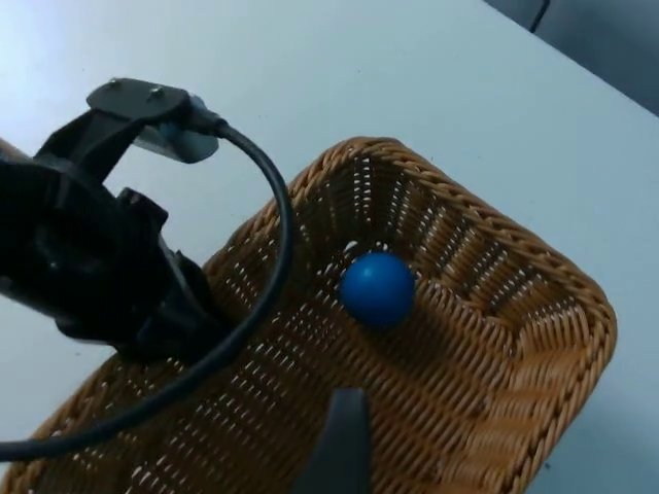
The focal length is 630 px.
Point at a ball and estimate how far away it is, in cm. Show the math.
Location: (378, 289)
Edges: (354, 317), (403, 263)
Size in the image = √((403 − 354)² + (317 − 263)²) = 73 px
Real size ≈ 4.9 cm
Distance = focal length × real size ÷ size in the image = 630 × 4.9 ÷ 73 = 42.3 cm
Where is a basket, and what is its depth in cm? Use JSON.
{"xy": [535, 258], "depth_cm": 37.3}
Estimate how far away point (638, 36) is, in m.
0.581
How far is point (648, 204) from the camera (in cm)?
51.5
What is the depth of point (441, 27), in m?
0.559
